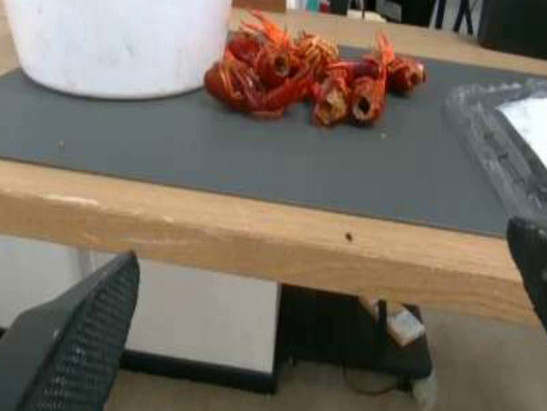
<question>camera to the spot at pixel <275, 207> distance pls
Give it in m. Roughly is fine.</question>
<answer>0.26 m</answer>
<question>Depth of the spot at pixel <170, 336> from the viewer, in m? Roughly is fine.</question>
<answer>1.16 m</answer>
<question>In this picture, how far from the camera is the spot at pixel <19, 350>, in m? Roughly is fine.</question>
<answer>0.08 m</answer>
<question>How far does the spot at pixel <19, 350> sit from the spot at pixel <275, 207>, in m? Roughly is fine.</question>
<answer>0.19 m</answer>
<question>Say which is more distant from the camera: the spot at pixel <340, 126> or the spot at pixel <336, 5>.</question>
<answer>The spot at pixel <336, 5></answer>
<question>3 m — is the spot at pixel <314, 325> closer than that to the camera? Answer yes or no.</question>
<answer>Yes</answer>
